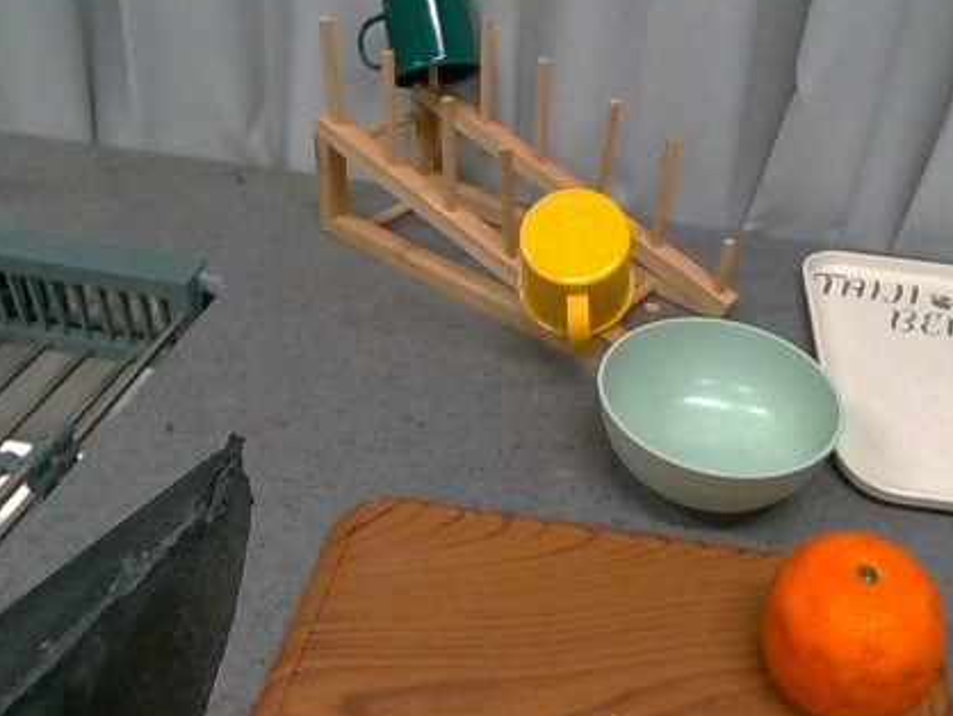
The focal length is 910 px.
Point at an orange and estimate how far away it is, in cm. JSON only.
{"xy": [853, 609], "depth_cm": 36.2}
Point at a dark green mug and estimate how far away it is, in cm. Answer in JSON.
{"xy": [425, 12], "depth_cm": 69.3}
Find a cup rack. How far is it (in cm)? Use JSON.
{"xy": [384, 165], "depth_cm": 67.5}
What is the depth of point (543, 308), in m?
0.572
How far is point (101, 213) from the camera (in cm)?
75.9
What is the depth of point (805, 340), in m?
0.648
